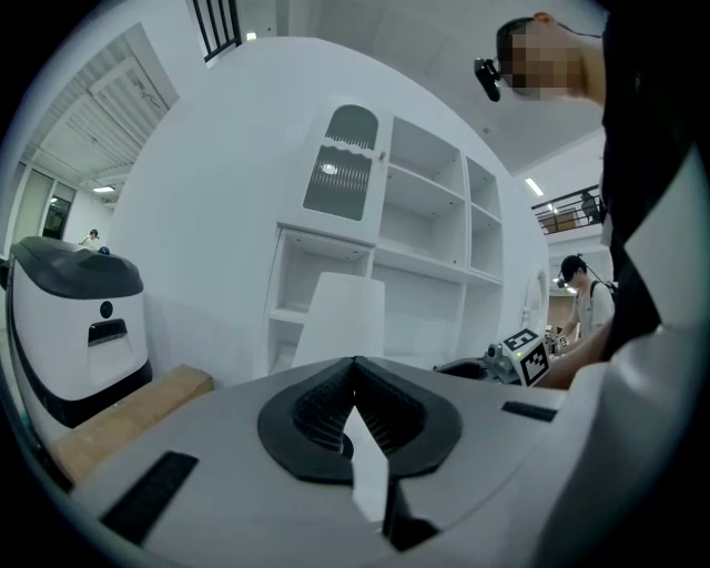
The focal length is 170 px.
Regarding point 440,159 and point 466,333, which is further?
point 466,333

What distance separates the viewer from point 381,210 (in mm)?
493

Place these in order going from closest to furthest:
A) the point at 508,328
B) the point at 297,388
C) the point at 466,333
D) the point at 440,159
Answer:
the point at 297,388 < the point at 440,159 < the point at 466,333 < the point at 508,328

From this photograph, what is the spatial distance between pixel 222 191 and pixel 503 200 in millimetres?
1926

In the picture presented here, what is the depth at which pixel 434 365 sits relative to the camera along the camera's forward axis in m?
0.839

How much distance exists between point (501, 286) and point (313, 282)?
901 mm

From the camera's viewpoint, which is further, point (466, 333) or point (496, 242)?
point (466, 333)

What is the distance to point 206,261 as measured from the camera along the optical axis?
0.578m

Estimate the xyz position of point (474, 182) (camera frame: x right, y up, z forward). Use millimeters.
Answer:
(708, 593, 784)

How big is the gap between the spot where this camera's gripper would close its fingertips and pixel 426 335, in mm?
841

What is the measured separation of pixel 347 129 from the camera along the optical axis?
476 mm

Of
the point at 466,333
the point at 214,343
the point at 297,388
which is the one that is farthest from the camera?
the point at 466,333

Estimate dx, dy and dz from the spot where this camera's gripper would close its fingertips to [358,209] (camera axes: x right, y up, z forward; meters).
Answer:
(0.004, 0.273, 0.369)

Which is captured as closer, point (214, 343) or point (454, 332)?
point (214, 343)

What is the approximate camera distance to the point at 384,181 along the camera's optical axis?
499mm

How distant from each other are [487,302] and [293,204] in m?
0.975

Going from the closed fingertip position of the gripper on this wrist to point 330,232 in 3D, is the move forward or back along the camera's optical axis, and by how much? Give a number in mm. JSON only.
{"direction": "forward", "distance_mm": 346}

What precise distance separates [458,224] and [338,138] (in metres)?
0.588

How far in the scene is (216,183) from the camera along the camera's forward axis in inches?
22.87

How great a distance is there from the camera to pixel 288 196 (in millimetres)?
430

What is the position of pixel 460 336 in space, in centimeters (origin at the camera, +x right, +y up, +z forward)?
(62.2, -32.2, 86.2)

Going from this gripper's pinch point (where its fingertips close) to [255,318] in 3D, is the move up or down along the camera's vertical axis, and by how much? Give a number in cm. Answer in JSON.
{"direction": "down", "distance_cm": 10.0}

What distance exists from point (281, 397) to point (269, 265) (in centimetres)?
43.5

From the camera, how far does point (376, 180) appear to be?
0.493 meters

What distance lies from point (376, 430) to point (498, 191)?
1.157 m

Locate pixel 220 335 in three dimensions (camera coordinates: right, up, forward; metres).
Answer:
(-0.577, -0.230, 0.586)

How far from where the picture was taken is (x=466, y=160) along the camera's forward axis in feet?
2.111
